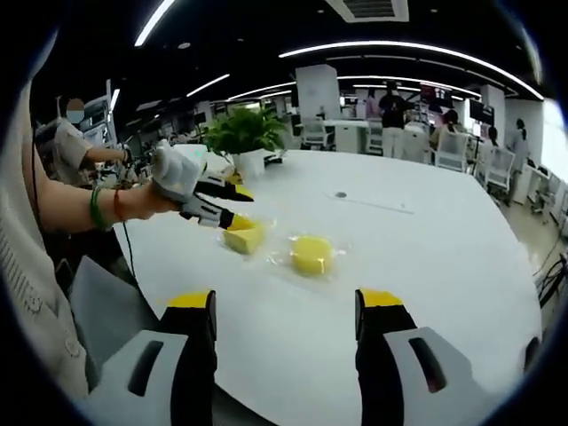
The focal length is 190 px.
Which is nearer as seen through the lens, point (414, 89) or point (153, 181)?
point (153, 181)

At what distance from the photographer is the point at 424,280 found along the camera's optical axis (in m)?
0.27

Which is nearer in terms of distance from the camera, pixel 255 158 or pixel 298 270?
pixel 298 270

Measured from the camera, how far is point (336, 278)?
1.071 ft

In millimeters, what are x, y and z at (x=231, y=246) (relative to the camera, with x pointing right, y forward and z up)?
(-134, 442, -90)

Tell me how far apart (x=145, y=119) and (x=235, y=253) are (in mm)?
6317

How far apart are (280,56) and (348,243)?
16.322 feet

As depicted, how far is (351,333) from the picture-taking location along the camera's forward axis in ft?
0.74

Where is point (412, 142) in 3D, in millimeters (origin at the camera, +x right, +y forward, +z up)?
(2016, 2347, 1074)

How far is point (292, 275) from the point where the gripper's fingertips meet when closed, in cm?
23.1

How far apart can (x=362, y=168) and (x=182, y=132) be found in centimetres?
585.3

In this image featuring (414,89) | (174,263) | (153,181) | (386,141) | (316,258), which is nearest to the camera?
(153,181)

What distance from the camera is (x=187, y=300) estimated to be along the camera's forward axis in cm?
8.6

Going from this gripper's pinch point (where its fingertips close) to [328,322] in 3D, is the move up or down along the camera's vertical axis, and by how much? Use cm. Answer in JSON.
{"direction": "down", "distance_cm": 12.1}

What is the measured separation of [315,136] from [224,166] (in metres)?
2.71

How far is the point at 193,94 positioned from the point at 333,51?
170.10 inches

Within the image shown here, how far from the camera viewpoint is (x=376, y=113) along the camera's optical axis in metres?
3.88

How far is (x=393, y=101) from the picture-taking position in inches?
80.56

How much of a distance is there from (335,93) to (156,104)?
219.22 inches

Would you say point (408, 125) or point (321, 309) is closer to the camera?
point (321, 309)

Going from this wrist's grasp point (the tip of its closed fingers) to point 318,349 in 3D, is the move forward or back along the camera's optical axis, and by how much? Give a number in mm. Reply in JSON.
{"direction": "forward", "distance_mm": 84}

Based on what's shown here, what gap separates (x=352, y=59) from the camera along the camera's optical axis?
4.04 metres

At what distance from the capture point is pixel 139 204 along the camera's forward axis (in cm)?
22.6

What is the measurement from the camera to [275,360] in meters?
0.20

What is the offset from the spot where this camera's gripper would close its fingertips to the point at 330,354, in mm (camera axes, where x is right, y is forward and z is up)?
(52, 73, -149)

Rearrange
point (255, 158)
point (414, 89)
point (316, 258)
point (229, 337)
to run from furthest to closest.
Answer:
1. point (414, 89)
2. point (255, 158)
3. point (316, 258)
4. point (229, 337)

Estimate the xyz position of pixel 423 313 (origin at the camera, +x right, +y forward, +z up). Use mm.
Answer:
(232, 214, -175)
